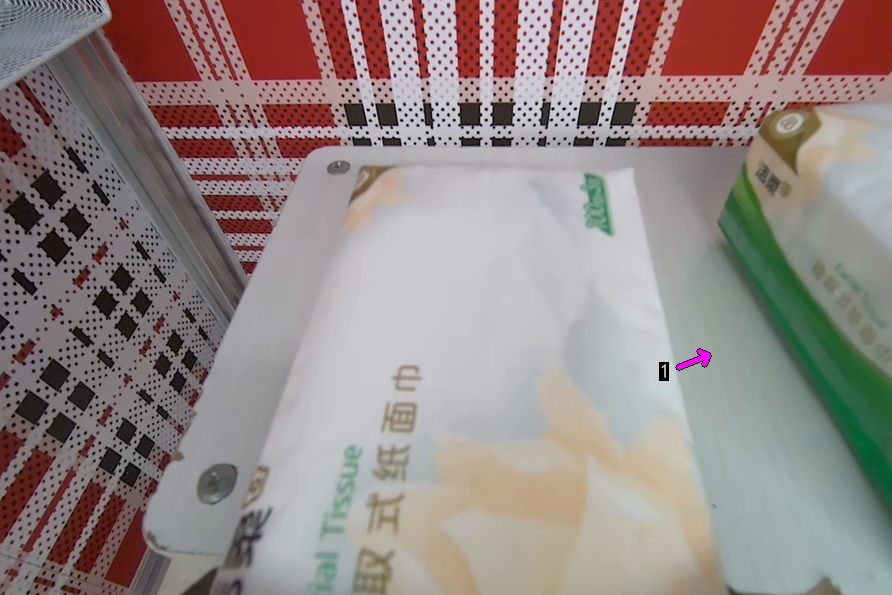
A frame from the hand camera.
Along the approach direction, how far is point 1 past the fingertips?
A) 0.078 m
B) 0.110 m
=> A
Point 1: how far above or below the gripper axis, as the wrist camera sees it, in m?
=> 0.009 m up
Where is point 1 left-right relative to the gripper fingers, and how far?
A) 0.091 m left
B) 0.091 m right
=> B
